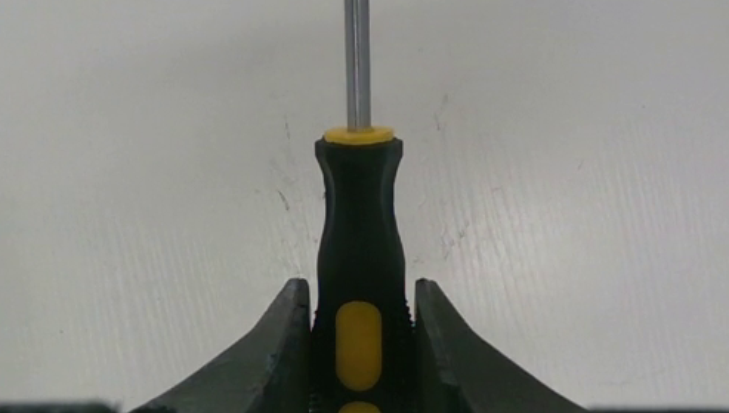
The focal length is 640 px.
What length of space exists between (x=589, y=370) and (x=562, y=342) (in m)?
0.023

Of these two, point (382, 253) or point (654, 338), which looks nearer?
point (382, 253)

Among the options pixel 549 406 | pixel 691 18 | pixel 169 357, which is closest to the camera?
pixel 549 406

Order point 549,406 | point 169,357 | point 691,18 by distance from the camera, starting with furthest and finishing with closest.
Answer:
1. point 169,357
2. point 691,18
3. point 549,406

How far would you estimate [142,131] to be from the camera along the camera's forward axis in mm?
382

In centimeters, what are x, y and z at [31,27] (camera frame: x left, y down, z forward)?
(19.9, -10.7, 38.2)

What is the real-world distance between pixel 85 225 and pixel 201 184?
0.253 ft

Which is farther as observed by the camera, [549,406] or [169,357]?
[169,357]

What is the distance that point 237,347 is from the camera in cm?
9.8

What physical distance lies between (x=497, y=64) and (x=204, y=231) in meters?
0.198

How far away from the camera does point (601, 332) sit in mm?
371

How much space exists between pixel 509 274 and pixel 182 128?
0.211 m

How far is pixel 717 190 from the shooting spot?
36.2 centimetres

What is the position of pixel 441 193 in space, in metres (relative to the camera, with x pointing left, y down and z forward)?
(-0.045, -0.008, 0.373)

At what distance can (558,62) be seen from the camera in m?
0.364

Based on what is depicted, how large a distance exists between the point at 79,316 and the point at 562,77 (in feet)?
1.057

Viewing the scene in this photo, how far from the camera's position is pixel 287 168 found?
378 millimetres

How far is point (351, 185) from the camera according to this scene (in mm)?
130

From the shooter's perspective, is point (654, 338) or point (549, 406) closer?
point (549, 406)

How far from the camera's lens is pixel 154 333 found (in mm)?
389

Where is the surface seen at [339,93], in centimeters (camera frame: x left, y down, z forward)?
(1.5, -6.5, 37.3)

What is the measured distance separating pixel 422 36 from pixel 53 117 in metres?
0.225

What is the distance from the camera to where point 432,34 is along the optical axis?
0.367m
